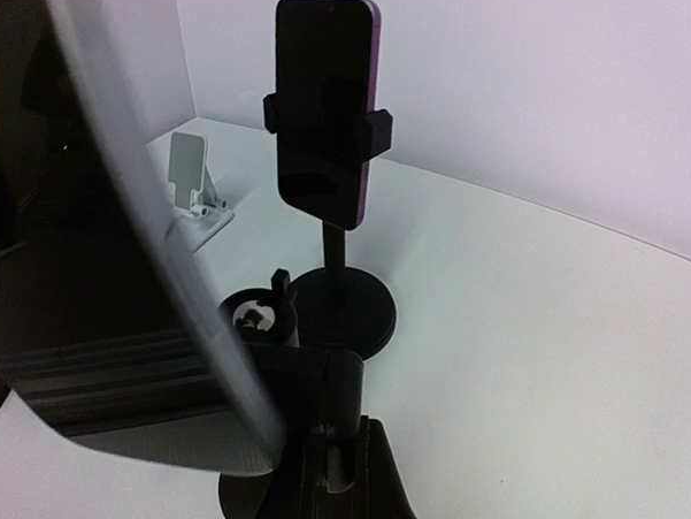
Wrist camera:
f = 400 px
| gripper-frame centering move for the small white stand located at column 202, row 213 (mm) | 142 to the left; 80 down |
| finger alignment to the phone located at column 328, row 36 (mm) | 3 to the right; 103 up |
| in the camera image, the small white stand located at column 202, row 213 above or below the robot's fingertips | above |
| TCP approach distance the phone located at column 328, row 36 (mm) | 170 |
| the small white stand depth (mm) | 451 |
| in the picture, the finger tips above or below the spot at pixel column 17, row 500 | above |
